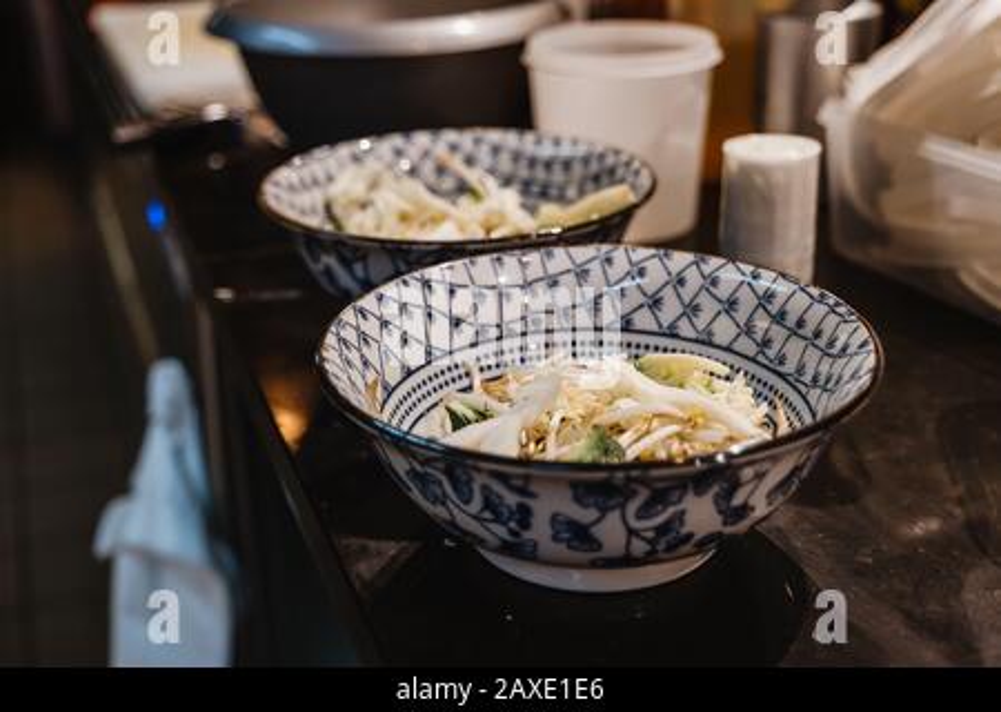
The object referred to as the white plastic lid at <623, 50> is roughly eleven centimetres long.
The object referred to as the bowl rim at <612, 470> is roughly nineteen centimetres long.
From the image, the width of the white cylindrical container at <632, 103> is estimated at thirteen centimetres.
